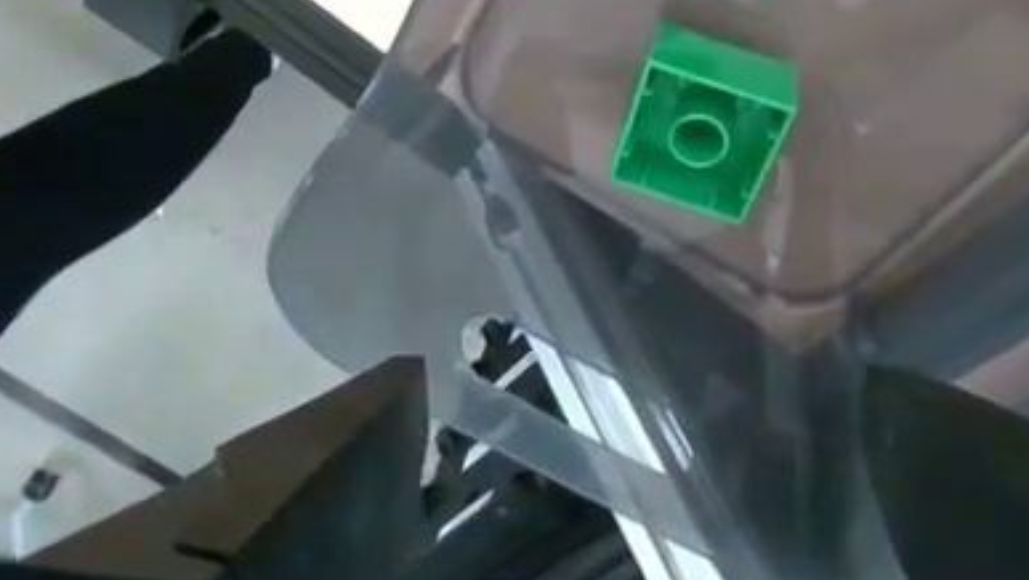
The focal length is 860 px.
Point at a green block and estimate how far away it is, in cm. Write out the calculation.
Pixel: (713, 105)
Edges: (680, 206), (733, 47)
Size in pixels = √((733 − 680)² + (206 − 47)²) = 168 px
Real size ≈ 3.7 cm
Depth = focal length × real size / size in pixels = 860 × 3.7 / 168 = 18.9 cm
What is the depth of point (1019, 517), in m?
0.075
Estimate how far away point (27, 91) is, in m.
1.205
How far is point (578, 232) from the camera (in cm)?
21.7
